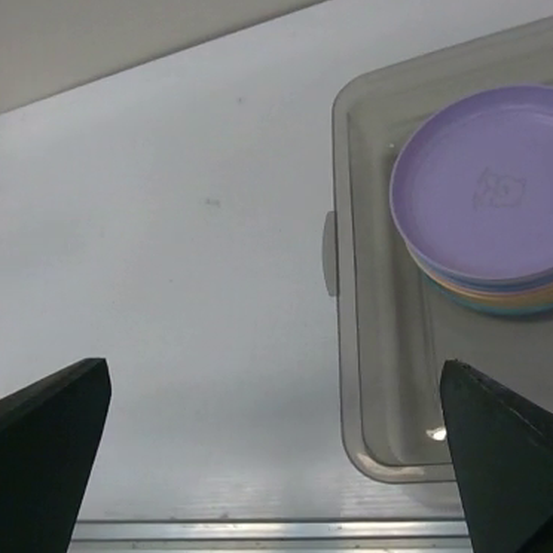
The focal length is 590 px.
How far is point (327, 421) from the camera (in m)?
0.569
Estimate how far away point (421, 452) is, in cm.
52.3
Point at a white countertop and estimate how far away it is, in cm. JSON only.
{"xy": [134, 244], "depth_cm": 77.1}
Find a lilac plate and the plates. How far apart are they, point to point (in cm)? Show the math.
Lilac plate: at (507, 183), depth ≈ 52.5 cm
Plates: at (526, 302), depth ≈ 50.7 cm
Offset in the image plane ≈ 10.8 cm
Depth offset = 52.5 − 50.7 = 1.8 cm
Total distance = √(offset in the image plane² + depth offset²) = √(10.8² + 1.8²) = 10.9 cm
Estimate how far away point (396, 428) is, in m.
0.538
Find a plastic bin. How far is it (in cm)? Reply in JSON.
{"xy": [347, 320], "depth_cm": 50.8}
